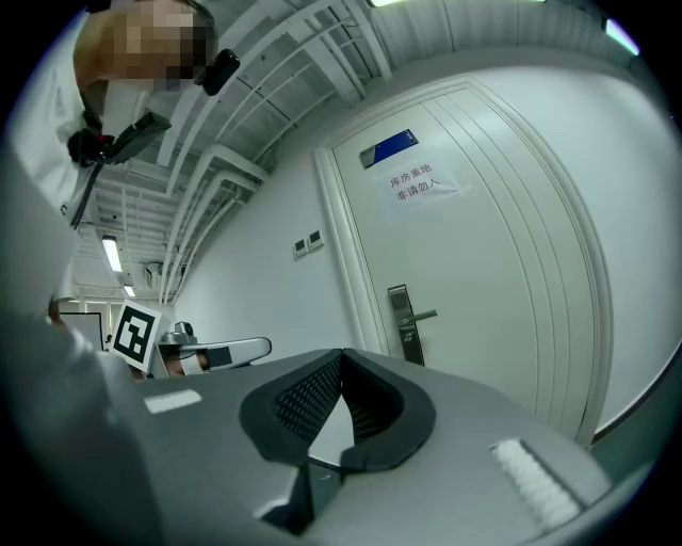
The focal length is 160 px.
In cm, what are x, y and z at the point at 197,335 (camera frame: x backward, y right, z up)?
(-211.0, -251.1, -110.7)

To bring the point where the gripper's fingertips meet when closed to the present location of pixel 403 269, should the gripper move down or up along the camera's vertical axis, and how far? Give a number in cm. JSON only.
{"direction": "up", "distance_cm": 6.1}

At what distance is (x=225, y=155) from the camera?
811 mm

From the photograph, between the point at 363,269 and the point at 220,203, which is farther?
the point at 220,203

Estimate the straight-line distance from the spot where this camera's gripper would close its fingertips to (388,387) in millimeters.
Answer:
51

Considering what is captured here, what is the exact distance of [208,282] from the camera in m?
1.75

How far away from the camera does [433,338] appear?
53.0 centimetres

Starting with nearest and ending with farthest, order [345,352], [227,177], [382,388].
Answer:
[382,388] < [345,352] < [227,177]

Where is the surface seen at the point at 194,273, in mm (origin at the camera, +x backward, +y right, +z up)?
(-2274, -2654, -39)

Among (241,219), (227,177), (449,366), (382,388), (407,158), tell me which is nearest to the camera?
(382,388)

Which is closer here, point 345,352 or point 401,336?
point 345,352

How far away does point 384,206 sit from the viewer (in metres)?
0.66

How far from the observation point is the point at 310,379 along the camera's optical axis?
0.07m

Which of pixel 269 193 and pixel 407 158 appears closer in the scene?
pixel 407 158

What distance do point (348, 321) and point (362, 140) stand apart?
936 millimetres

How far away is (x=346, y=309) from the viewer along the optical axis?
71.4cm

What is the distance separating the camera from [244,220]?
1.28 meters

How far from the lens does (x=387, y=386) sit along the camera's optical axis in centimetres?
6.5

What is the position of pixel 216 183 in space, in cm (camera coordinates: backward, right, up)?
(-100.8, -101.9, 70.7)

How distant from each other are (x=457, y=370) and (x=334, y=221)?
0.82 meters

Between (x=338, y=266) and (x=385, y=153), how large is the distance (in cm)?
59.6

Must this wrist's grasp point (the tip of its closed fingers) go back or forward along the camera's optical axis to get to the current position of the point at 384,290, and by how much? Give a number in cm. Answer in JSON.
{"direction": "forward", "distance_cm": 53.4}

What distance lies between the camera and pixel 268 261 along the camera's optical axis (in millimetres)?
1037

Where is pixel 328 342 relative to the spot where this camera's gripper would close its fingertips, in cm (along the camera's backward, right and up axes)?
(-64.4, -6.3, -29.9)

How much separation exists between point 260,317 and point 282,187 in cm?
94.0

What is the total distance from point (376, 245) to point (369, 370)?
62.6 cm

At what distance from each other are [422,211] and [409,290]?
315 millimetres
